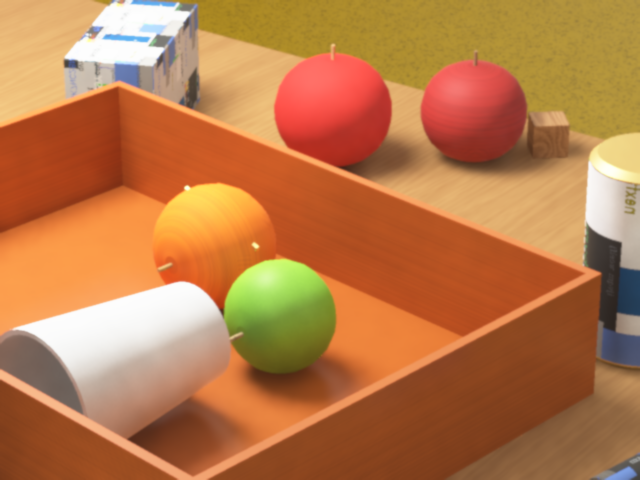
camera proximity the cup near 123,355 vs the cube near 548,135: The cup.
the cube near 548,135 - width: 0.1 feet.
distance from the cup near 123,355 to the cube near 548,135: 1.6 feet.
